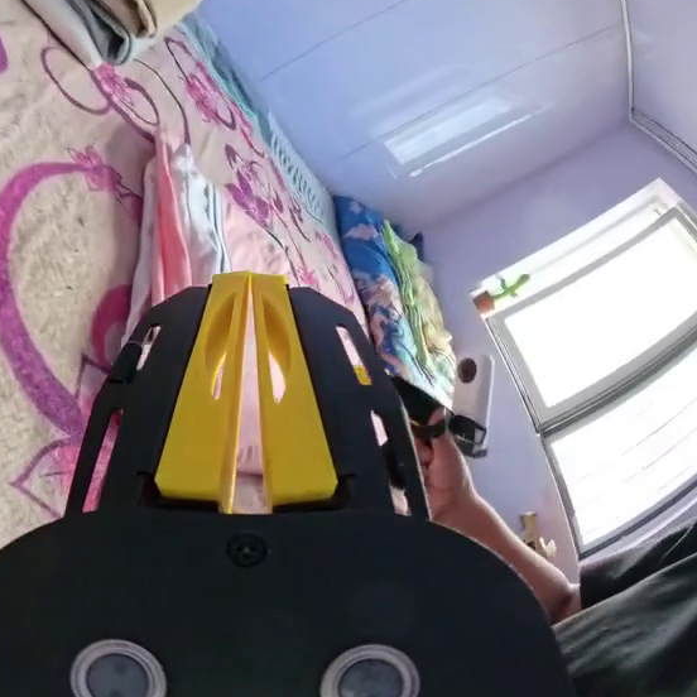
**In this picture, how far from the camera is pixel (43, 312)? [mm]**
143 mm

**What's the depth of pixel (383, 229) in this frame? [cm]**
176.6 cm

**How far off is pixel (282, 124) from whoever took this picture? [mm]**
1432 mm

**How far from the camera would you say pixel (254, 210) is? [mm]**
601 mm

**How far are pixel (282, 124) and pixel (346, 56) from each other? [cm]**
44.4 cm

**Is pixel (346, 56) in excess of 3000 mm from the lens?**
no

